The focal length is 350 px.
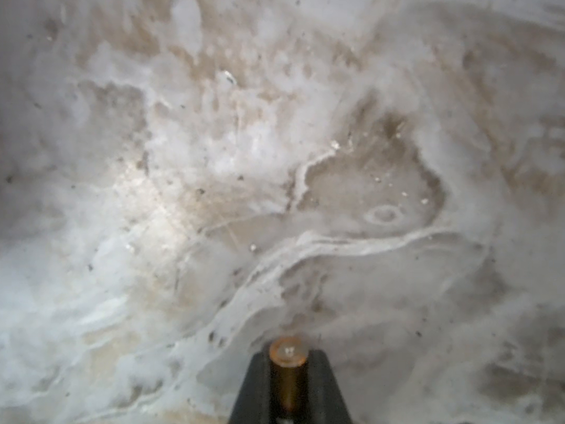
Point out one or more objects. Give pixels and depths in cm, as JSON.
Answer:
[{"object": "battery", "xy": [288, 378], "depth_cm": 9.0}]

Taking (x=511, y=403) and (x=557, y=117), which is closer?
(x=557, y=117)

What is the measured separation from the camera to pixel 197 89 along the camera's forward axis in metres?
0.081

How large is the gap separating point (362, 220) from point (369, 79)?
0.108 feet

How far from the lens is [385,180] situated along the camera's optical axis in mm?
88

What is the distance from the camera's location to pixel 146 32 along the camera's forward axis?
3.06 inches

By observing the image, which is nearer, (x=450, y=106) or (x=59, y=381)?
(x=450, y=106)

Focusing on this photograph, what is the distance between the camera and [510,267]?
0.313 feet

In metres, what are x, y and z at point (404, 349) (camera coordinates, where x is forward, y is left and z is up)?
(0.102, -0.034, -0.035)

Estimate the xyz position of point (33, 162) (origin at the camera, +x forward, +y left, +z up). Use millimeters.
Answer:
(86, 60, 12)

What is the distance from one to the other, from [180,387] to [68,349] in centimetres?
3.1

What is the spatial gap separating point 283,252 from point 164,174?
0.035m

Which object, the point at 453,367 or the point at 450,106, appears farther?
the point at 453,367

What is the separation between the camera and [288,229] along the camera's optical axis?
92 millimetres

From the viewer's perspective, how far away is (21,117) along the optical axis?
8.3cm

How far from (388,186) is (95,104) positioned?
0.074 metres

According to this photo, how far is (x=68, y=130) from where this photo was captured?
0.084m

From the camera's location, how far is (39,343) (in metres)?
0.100
